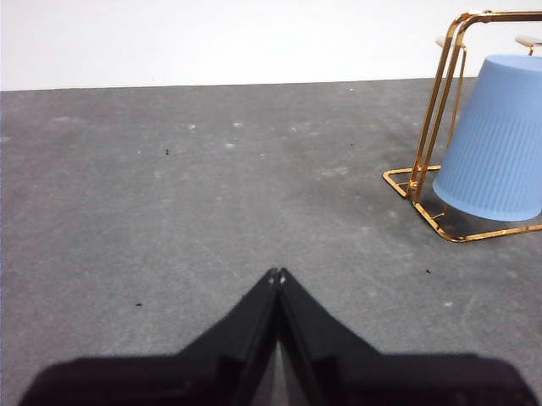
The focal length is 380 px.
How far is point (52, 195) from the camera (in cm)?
39.7
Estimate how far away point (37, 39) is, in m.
0.649
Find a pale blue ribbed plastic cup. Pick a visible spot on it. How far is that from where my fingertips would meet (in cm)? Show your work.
Where the fingertips would meet: at (277, 281), depth ≈ 13.3 cm
Pale blue ribbed plastic cup: at (489, 175), depth ≈ 29.1 cm
Ahead = object depth - fingertip depth = 29.1 - 13.3 = 15.8 cm
Right of the fingertips ≈ 16.0 cm
Down from the fingertips ≈ -4.8 cm
Distance = √(ahead² + right² + down²) = √(15.8² + 16.0² + (-4.8)²) = 23.0 cm
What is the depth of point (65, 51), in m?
0.666
